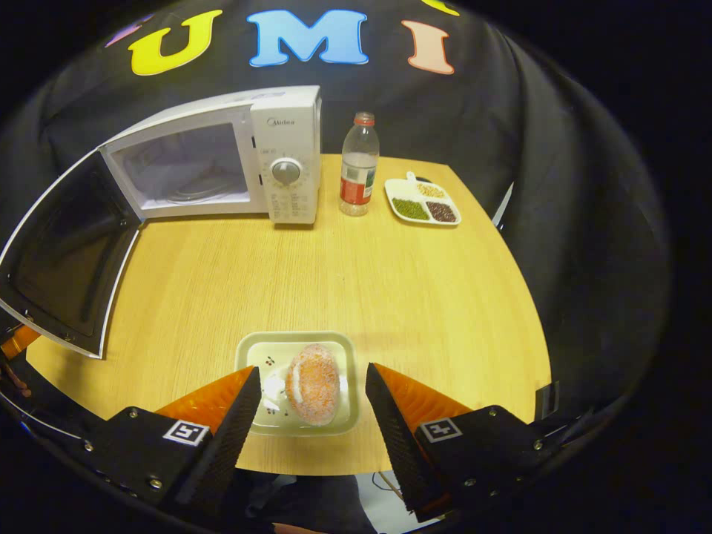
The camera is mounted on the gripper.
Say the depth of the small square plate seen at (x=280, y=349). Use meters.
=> 0.272
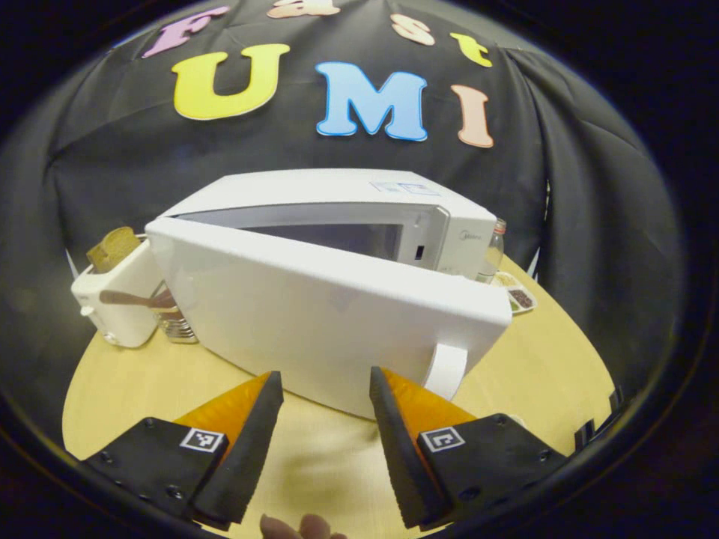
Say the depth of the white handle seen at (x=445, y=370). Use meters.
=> 0.129
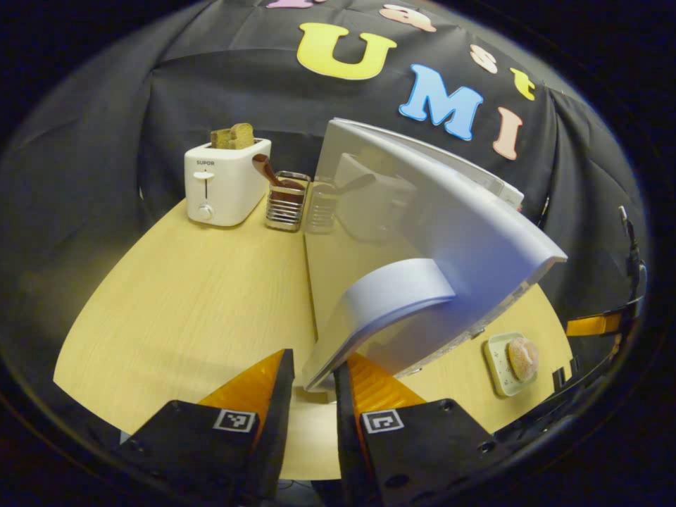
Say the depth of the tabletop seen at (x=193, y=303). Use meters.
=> 0.255
